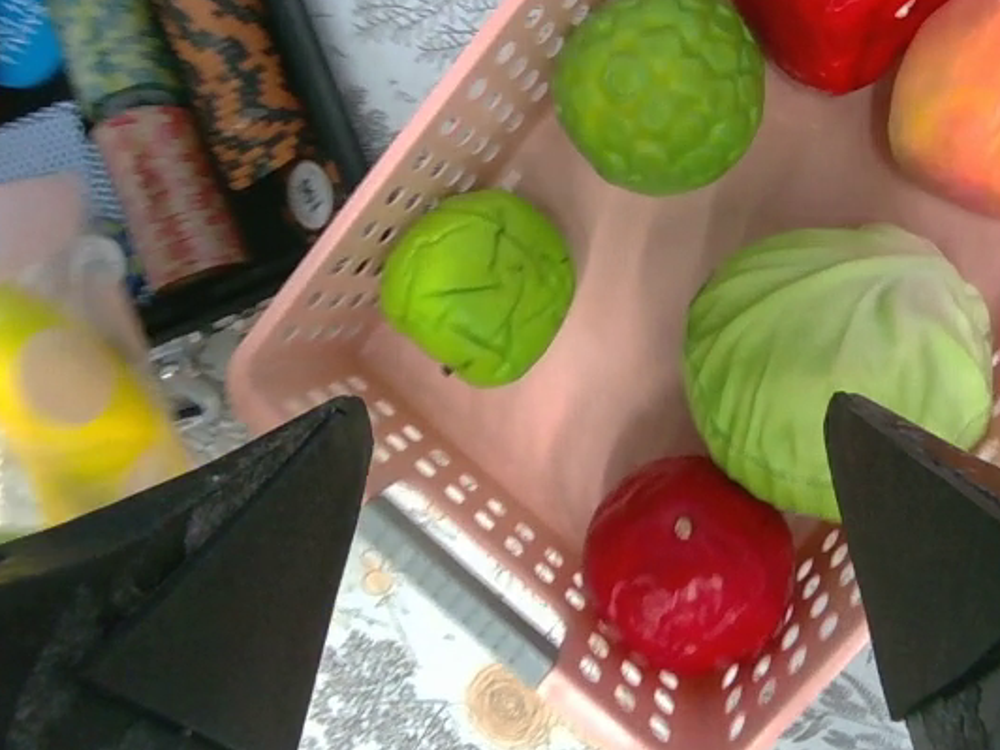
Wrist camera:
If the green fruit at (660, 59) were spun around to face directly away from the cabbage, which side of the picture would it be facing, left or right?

left

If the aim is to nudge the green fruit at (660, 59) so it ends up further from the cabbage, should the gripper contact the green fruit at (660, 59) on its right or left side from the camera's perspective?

right

